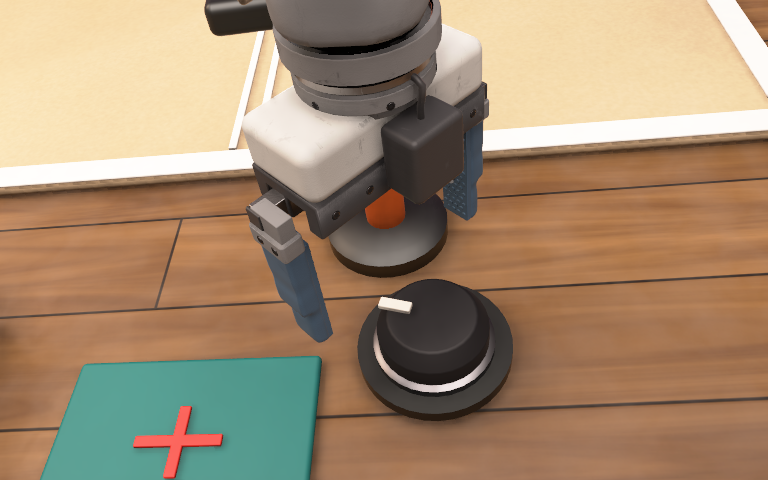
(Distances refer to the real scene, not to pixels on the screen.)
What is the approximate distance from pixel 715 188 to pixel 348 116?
0.403m

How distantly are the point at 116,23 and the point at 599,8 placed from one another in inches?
22.75

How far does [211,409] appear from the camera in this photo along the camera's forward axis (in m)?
0.456

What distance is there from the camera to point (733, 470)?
40.0 cm

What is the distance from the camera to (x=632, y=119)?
0.602 metres

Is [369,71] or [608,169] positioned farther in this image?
[608,169]

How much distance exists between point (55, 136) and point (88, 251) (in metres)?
0.171

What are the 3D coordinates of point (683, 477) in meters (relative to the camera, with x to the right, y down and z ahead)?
(0.180, 0.142, 0.400)

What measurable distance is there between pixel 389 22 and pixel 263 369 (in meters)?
0.302

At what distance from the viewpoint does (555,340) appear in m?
0.473

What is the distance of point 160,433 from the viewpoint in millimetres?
448

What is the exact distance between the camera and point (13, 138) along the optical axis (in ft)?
2.256

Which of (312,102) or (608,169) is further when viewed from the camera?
(608,169)

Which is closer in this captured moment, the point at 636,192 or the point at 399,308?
the point at 399,308

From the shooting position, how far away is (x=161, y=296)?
21.22 inches

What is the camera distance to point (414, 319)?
43.8 cm

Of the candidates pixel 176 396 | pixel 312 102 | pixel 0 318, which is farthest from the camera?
pixel 0 318

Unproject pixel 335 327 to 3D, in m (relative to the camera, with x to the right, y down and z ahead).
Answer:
(-0.036, 0.066, 0.501)

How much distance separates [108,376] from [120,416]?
37 mm

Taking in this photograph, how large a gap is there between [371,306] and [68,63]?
0.514 m

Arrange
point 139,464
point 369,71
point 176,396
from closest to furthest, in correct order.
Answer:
point 369,71
point 139,464
point 176,396

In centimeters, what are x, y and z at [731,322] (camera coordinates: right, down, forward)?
(24.4, 5.8, 46.8)

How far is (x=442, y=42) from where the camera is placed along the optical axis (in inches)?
12.11
